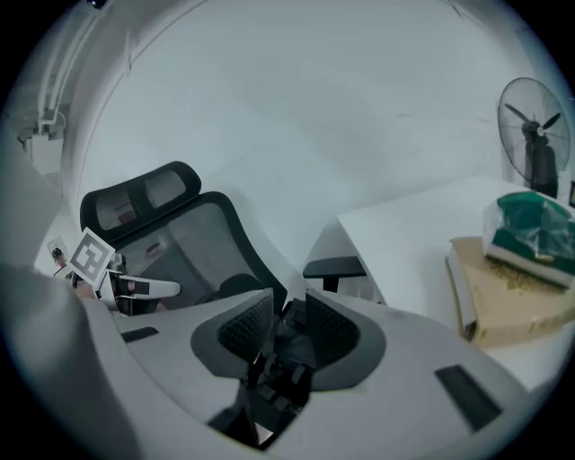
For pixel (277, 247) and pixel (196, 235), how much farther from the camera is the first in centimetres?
21.0
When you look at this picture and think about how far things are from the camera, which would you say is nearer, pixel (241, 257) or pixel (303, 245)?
pixel (241, 257)
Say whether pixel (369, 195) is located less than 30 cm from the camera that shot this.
Nope
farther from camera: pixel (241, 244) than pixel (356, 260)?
Yep
